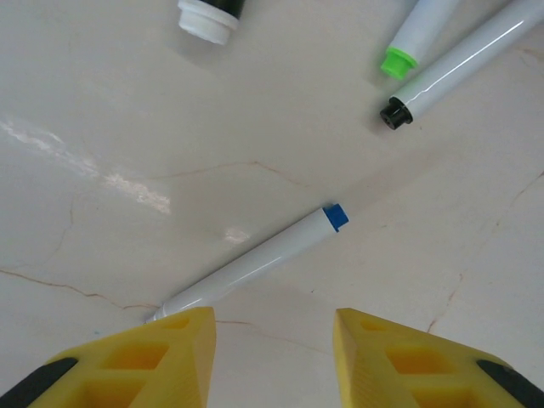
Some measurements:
Which is horizontally closer to the image's right edge, the white pen @ <520, 16> or the stubby blue plastic cap @ <335, 212>?
Options: the stubby blue plastic cap | the white pen
Answer: the white pen
If the white pen @ <520, 16> were knocked straight sideways toward the closer of the photo's left and right edges, which edge would it head for, right or left?
Options: right | left
Answer: right
